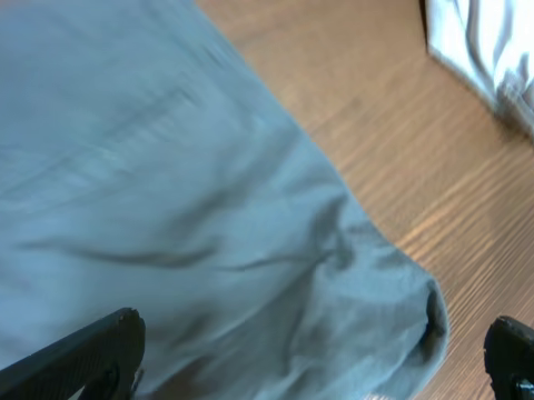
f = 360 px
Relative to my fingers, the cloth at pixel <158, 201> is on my left.
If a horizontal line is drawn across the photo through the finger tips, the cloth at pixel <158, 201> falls above it.
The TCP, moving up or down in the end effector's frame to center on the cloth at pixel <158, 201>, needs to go 3.7 cm down.
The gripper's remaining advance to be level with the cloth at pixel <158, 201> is 15.1 cm.
